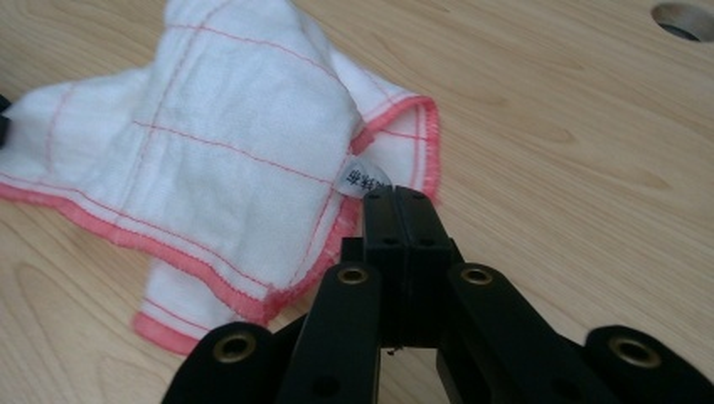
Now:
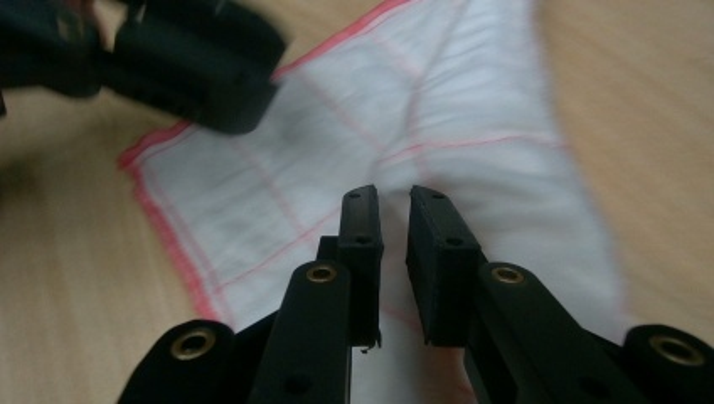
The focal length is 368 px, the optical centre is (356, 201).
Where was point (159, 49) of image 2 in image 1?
out of view
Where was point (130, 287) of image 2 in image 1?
out of view
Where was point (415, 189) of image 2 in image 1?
on the gripper
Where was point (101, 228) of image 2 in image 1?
out of view
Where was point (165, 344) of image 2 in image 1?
on the gripper
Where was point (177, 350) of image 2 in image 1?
on the gripper
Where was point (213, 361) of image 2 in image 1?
on the gripper
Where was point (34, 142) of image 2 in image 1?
out of view
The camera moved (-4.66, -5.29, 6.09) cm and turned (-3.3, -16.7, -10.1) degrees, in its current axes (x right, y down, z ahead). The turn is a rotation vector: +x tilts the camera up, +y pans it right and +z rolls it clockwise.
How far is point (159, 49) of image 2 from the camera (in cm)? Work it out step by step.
In image 1: out of view, so can't triangulate
Depth ≈ 9.0 cm
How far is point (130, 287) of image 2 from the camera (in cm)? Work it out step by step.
In image 1: out of view, so can't triangulate
Depth ≈ 14.3 cm
